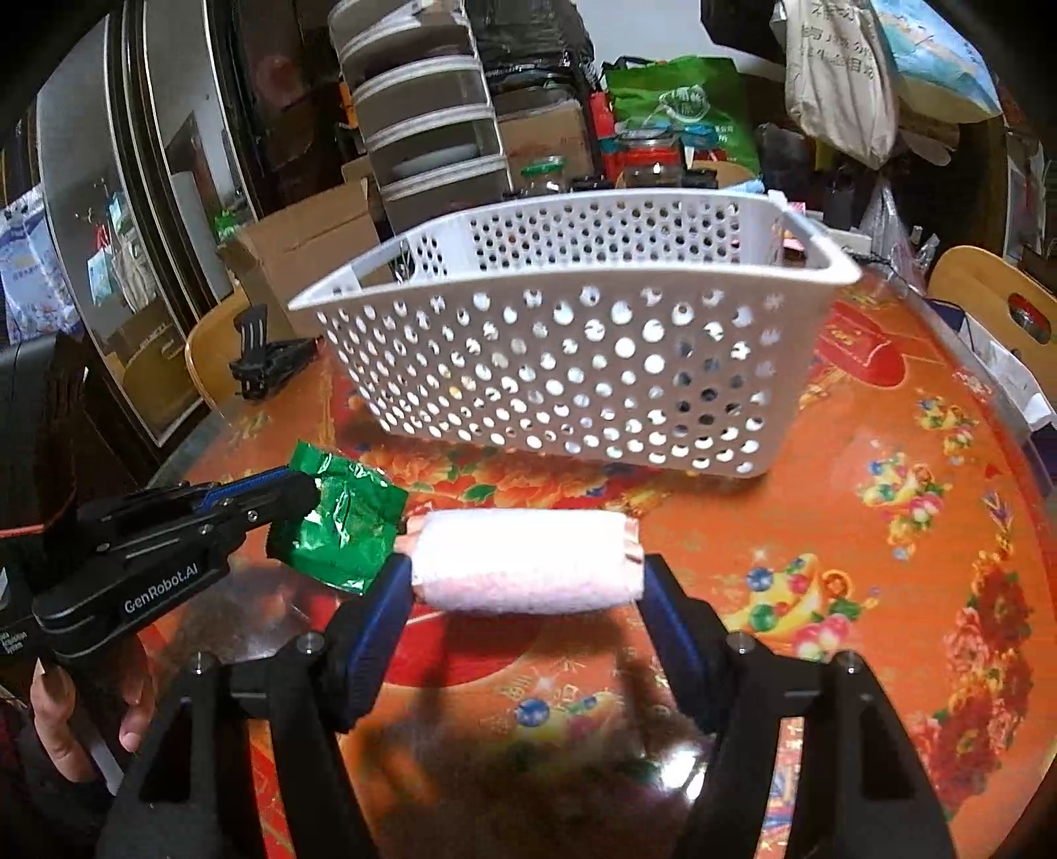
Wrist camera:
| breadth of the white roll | 3.0 cm |
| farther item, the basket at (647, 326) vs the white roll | The basket |
